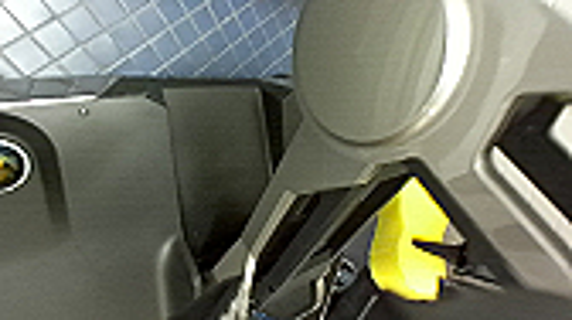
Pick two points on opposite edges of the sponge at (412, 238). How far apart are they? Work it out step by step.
Actual span ≈ 10.8 cm
Edge pixels: (377, 236), (441, 240)
Apparent span = √((441 - 377)² + (240 - 236)²) = 64 px
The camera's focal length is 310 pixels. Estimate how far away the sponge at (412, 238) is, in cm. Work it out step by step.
Depth = focal length × actual span / apparent span = 310 × 10.8 / 64 = 52.3 cm
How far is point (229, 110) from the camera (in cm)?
49.3
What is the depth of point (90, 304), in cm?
35.7
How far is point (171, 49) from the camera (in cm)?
63.2
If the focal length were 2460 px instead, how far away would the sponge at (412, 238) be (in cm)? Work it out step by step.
Depth = focal length × actual span / apparent span = 2460 × 10.8 / 64 = 415.1 cm
